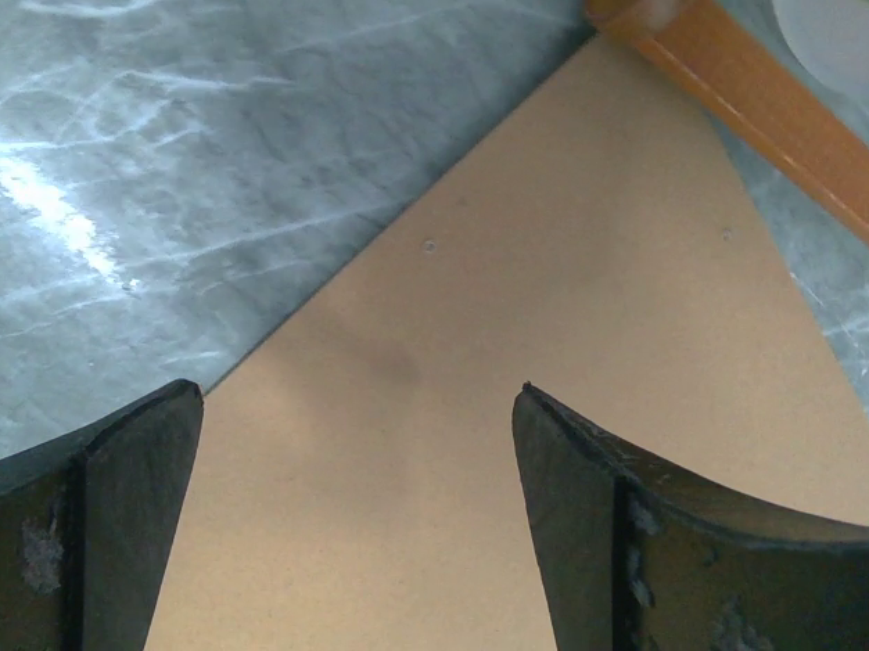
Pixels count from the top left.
Based on this wrist cam shot, is the brown board at 577,273 left of where the TCP is now? Write 1 for yes and 0 for no. -> 0
Please estimate how far the brown board at 577,273 lies ahead of the gripper tips along its pointing axis. Measure in inches. -> 2.7 inches
